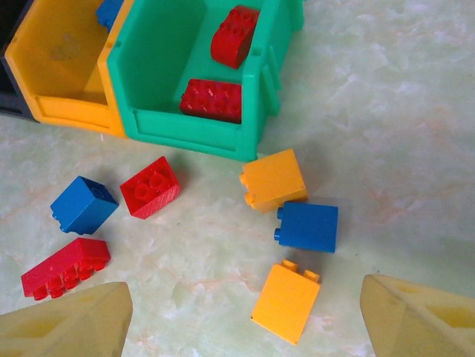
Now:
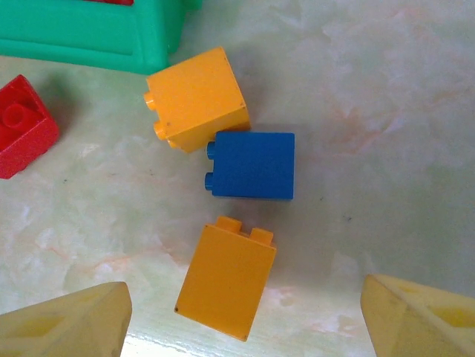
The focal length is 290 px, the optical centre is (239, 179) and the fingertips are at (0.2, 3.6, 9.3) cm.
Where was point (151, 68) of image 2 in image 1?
[246, 159]
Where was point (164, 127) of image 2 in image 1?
[251, 197]
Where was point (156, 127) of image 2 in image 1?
[246, 196]
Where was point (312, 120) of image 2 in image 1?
[353, 197]
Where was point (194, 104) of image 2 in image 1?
[272, 184]
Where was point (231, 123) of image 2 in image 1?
[295, 197]
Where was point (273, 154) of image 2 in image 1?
[322, 220]
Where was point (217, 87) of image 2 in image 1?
[287, 175]
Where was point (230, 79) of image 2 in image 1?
[296, 171]
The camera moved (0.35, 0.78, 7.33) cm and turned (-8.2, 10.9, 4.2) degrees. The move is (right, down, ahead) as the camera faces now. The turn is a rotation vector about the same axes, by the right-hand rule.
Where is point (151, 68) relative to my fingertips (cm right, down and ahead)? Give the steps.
Match in image 1: (246, 159)
Lens distortion: small
Corrected for the turn = (246, 159) rotated by (8.2, -10.9, -4.2) degrees = (187, 117)
Disparity in y = 117 - 68 = 49 px
Pixels from centre = 117 - 179 = -62 px
Depth = (focal length * move down - pixels from centre * move ahead) / disparity = (290 * 0.78 - (-62) * 7.33) / 49 = (226.2 - (-454.46)) / 49 = 680.66 / 49 = 13.9 cm
Right of the camera = (x - centre x) * depth / focal length = (151 - 239) * 13.9 / 290 = -4.2 cm
Down from the camera = (y - centre y) * depth / focal length = (68 - 179) * 13.9 / 290 = -5.3 cm
Offset = (right, down, depth) - fingertips = (-4.2, -5.3, 13.9) - (0.2, 3.6, 9.3) = (-4.4, -8.9, 4.6) cm
Would closing now pinch that exact spot? no
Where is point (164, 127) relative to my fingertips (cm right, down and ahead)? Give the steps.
Match in image 1: (251, 197)
Lens distortion: small
Corrected for the turn = (251, 197) rotated by (8.2, -10.9, -4.2) degrees = (195, 156)
Disparity in x = 195 - 164 = 31 px
Pixels from centre = 195 - 239 = -44 px
Depth = (focal length * move right - pixels from centre * move ahead) / disparity = (290 * 0.35 - (-44) * 7.33) / 31 = (101.5 - (-322.52)) / 31 = 424.02 / 31 = 13.7 cm
Right of the camera = (x - centre x) * depth / focal length = (164 - 239) * 13.7 / 290 = -3.5 cm
Down from the camera = (y - centre y) * depth / focal length = (127 - 179) * 13.7 / 290 = -2.5 cm
Offset = (right, down, depth) - fingertips = (-3.5, -2.5, 13.7) - (0.2, 3.6, 9.3) = (-3.7, -6.1, 4.4) cm
Would closing now pinch that exact spot? no
